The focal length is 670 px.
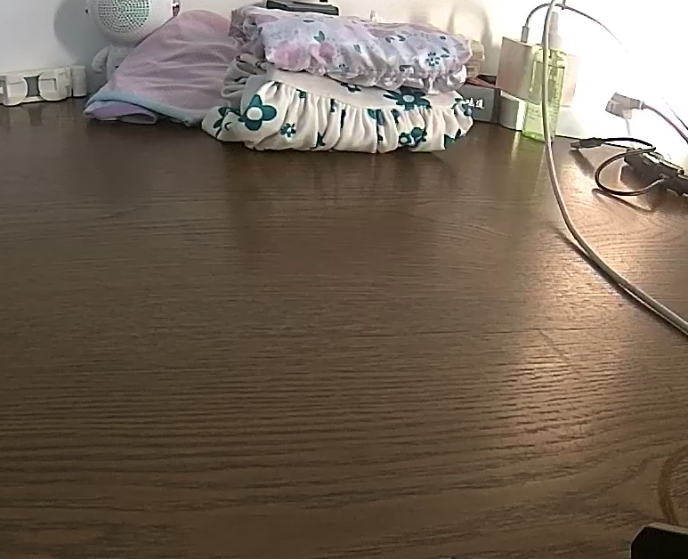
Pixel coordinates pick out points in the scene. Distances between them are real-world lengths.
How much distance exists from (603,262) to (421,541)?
239mm

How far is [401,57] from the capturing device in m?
0.423

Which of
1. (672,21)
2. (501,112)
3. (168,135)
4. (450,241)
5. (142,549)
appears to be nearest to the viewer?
(142,549)

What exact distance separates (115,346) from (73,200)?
0.515 ft

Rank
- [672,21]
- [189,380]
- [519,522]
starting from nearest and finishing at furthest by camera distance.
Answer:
[519,522] < [189,380] < [672,21]

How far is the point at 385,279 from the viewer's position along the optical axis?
0.299m

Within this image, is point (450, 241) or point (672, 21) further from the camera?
point (672, 21)

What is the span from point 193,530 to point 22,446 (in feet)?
0.203

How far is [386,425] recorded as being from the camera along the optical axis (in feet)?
0.683

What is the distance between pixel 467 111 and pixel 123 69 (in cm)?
28.0

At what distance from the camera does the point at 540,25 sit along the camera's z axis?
24.19 inches

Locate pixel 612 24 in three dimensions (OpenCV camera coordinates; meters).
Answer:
(0.329, -0.315, 0.714)

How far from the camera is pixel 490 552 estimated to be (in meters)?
0.165

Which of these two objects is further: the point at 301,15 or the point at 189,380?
the point at 301,15

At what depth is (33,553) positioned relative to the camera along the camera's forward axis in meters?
0.144

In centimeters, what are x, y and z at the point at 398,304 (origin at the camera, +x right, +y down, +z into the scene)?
(2.3, 1.0, 28.0)

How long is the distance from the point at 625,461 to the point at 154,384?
0.534ft

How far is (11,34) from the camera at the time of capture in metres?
0.582

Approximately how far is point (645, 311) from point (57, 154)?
382mm

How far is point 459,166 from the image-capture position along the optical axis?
477mm

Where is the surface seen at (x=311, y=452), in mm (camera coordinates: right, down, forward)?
(-9, 51, 192)

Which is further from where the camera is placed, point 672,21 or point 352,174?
point 672,21

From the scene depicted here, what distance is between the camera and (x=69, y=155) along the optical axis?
42.8 cm
